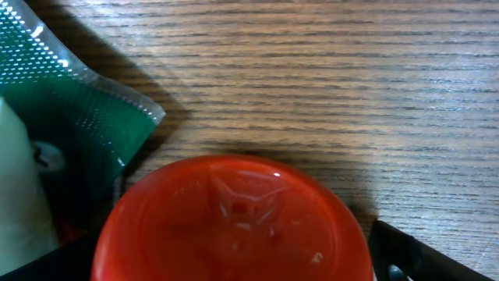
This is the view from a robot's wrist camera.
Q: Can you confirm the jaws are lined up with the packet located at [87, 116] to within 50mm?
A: No
